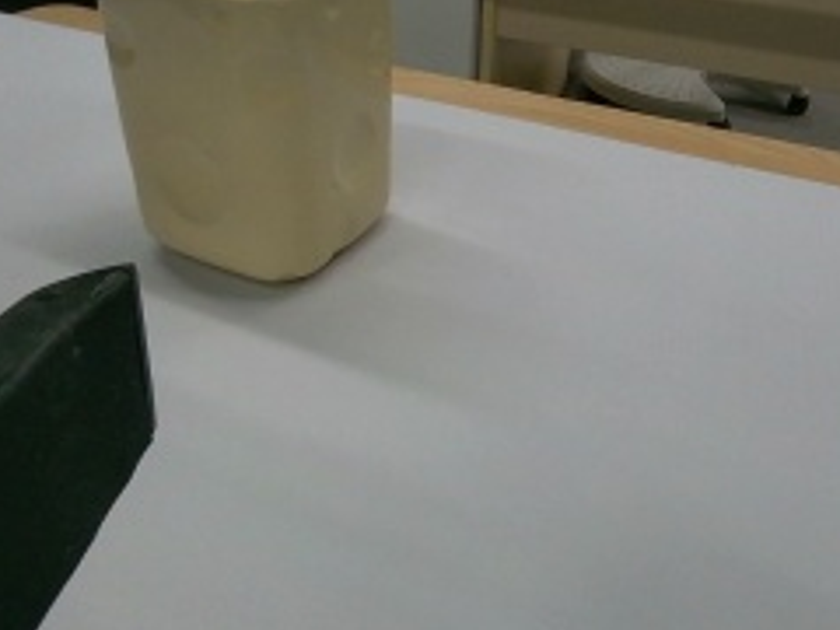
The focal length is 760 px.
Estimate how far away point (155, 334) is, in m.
0.262
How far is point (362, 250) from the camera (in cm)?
31.0
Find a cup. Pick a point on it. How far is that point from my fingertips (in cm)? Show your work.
Where the fingertips would meet: at (496, 288), depth ~ 11.2 cm
Cup: at (250, 68), depth ~ 23.4 cm
Forward = object depth - fingertip depth = 23.4 - 11.2 = 12.2 cm
Right of the fingertips ~ -6.6 cm
Down from the fingertips ~ -6.1 cm
Straight-line distance = sqrt(forward**2 + right**2 + down**2) = sqrt(12.2**2 + (-6.6)**2 + (-6.1)**2) = 15.2 cm
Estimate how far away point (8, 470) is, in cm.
6.6
